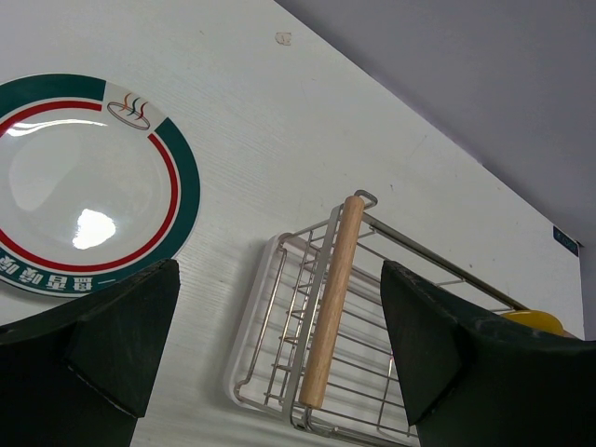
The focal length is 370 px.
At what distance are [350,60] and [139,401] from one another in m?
0.59

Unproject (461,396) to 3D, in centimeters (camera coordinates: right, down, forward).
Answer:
(3.6, 3.6, 7.7)

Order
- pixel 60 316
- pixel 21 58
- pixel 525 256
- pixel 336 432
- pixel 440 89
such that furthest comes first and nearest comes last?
pixel 525 256 > pixel 440 89 > pixel 21 58 > pixel 336 432 > pixel 60 316

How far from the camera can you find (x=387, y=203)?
543 millimetres

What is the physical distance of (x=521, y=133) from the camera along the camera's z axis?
63.3cm

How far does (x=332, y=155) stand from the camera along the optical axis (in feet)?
1.67

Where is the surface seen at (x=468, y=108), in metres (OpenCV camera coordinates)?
(0.302, -0.201, 0.616)

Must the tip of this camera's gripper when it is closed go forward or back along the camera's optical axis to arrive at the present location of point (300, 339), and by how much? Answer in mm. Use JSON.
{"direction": "forward", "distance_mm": 97}

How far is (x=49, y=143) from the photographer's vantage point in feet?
1.05

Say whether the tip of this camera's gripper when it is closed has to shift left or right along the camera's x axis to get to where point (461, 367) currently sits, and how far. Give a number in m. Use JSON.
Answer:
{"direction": "right", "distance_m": 0.041}

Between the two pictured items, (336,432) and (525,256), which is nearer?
(336,432)

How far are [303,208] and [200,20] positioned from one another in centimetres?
26.4

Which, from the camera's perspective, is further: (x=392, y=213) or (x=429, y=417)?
(x=392, y=213)

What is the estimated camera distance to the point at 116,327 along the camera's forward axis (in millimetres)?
98

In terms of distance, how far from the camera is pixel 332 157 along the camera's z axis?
0.51m

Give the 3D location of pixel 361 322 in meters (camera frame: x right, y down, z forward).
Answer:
(0.089, 0.120, 0.458)

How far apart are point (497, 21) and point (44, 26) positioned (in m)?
0.54

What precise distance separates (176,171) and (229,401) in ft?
0.77

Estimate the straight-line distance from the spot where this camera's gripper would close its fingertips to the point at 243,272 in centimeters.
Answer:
25.8

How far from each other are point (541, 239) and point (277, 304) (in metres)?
0.66

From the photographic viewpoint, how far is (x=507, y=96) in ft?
1.88

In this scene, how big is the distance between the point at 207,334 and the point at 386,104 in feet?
1.48

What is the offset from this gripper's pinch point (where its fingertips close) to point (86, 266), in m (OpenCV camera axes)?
(-0.168, 0.017, 0.157)

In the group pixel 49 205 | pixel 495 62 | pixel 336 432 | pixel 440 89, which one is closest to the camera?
pixel 336 432

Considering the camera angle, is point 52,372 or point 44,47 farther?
point 44,47

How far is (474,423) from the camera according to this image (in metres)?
0.07

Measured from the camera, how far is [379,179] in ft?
1.79
